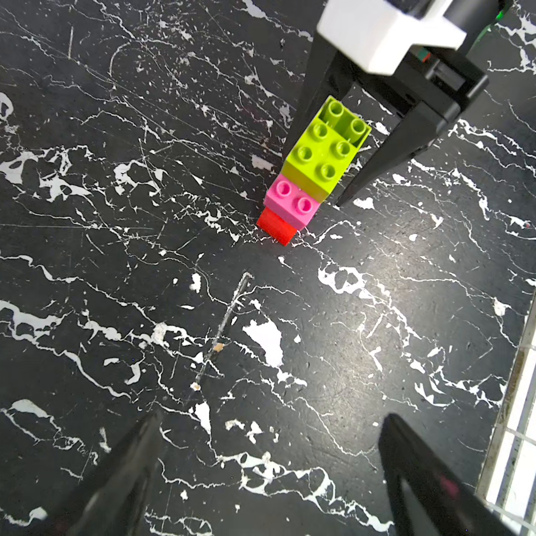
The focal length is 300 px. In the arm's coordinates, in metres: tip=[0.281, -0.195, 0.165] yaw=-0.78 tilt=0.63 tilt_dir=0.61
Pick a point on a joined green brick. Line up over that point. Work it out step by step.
Joined green brick: pixel (320, 159)
Spot straight below the gripper: (248, 357)
Error right in the image: about 0.035 m
Error up in the image: about 0.114 m
Image right, in the arm's axes = (cos(yaw), sin(yaw)) = (cos(-0.78), sin(-0.78)) = (0.711, -0.703)
Image up, in the arm's axes = (-sin(yaw), cos(yaw)) = (0.703, 0.711)
Move = error right * image right + error up * image up = 0.035 * (0.711, -0.703) + 0.114 * (0.703, 0.711) = (0.105, 0.056) m
Goal = tip + move = (0.281, -0.195) + (0.105, 0.056) = (0.386, -0.139) m
Distance to move = sqrt(0.105^2 + 0.056^2) = 0.119 m
Lined up already (within 0.02 m)? 0.119 >= 0.02, so no
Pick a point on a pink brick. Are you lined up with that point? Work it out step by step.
Pink brick: pixel (287, 199)
Spot straight below the gripper: (248, 357)
Error right in the image: about 0.020 m
Error up in the image: about 0.100 m
Image right, in the arm's axes = (cos(yaw), sin(yaw)) = (cos(-0.78), sin(-0.78)) = (0.711, -0.703)
Image up, in the arm's axes = (-sin(yaw), cos(yaw)) = (0.703, 0.711)
Move = error right * image right + error up * image up = 0.020 * (0.711, -0.703) + 0.100 * (0.703, 0.711) = (0.085, 0.057) m
Goal = tip + move = (0.281, -0.195) + (0.085, 0.057) = (0.366, -0.138) m
Distance to move = sqrt(0.085^2 + 0.057^2) = 0.102 m
Lined up (within 0.02 m)? 0.102 >= 0.02, so no
